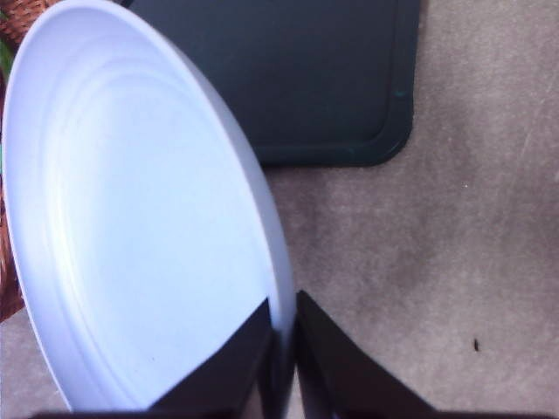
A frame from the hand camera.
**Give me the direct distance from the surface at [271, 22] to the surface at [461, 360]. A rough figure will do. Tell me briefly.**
Straight line: 23 cm.

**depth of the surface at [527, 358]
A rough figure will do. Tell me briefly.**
Roughly 18 cm from the viewpoint.

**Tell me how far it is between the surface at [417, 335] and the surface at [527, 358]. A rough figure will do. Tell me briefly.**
That's roughly 5 cm.

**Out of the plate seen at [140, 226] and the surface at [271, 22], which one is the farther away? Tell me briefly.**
Probably the surface at [271, 22].

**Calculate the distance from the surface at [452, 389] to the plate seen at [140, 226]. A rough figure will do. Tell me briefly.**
Estimated: 16 cm.

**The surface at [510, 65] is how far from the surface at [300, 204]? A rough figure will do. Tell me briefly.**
Estimated: 13 cm.

